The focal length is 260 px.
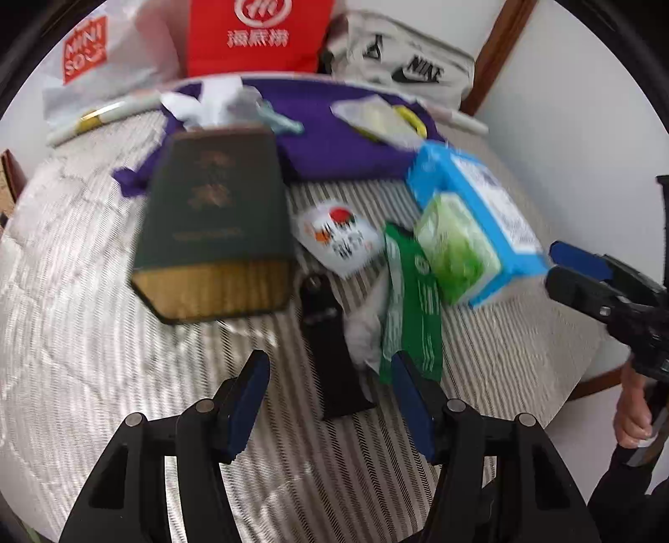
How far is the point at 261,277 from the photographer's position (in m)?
0.112

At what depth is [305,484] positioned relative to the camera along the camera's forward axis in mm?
113

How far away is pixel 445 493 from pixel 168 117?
0.341 metres

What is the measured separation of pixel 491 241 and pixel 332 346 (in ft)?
0.444

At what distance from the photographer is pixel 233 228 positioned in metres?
0.102

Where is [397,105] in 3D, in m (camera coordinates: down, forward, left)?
(-0.284, 0.311, -0.103)

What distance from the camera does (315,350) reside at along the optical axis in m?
0.148

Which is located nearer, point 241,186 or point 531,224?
point 241,186

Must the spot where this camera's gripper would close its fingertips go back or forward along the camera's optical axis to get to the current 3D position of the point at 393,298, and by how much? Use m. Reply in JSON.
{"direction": "forward", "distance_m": 0.036}

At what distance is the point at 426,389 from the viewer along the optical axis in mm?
84

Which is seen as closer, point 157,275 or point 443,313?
point 157,275

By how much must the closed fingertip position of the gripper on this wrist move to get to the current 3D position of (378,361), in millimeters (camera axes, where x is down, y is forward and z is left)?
(7, 12, -28)

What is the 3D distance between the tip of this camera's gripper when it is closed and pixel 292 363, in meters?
0.028

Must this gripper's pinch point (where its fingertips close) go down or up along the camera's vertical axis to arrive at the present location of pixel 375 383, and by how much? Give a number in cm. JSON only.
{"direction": "down", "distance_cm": 2.4}

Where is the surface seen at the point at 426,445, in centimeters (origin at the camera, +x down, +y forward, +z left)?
(4.9, 6.6, -3.1)

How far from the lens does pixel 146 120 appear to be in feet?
0.740

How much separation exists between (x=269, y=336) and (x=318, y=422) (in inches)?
2.30

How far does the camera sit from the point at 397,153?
8.55 inches

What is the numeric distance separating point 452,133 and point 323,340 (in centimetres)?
50.1

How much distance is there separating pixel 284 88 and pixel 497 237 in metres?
0.333

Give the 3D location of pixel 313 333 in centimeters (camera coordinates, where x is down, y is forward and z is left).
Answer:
(2.6, 15.2, 1.0)

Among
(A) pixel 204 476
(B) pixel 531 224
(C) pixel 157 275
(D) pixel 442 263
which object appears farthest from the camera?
(B) pixel 531 224

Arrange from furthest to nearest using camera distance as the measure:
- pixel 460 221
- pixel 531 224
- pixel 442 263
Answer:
pixel 531 224
pixel 442 263
pixel 460 221

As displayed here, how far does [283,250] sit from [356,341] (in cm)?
6.9

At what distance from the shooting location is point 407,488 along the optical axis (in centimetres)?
12.1

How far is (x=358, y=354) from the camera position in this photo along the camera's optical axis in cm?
14.2
